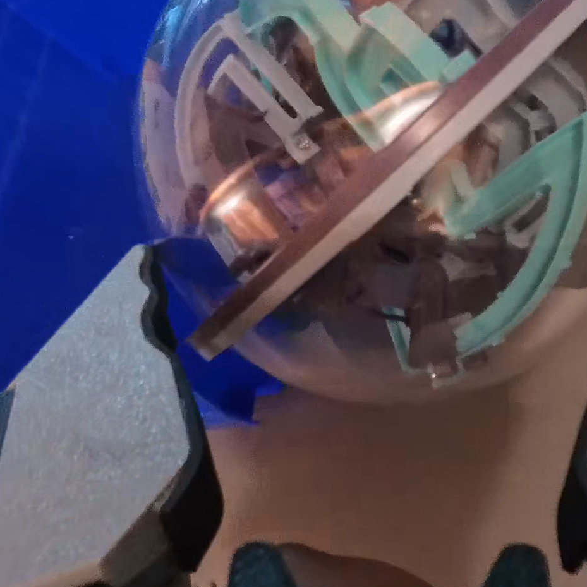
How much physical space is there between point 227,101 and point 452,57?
0.151ft

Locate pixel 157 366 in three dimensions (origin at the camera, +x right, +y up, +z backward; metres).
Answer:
(-0.022, -0.012, -0.094)

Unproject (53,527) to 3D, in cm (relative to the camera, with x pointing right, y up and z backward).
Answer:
(-2.8, -2.9, -7.1)

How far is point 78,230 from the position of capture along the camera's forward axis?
15.57 inches

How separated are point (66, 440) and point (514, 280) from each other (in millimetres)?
82

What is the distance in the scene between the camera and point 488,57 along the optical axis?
8.3 cm

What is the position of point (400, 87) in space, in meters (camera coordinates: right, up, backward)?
(0.020, 0.038, -0.091)

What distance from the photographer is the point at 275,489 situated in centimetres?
24.3

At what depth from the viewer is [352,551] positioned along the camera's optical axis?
0.213 m

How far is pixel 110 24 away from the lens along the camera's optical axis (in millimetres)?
394

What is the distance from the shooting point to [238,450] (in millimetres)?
261

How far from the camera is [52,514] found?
0.073 meters

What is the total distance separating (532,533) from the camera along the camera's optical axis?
0.178m

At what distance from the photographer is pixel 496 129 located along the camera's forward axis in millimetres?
89
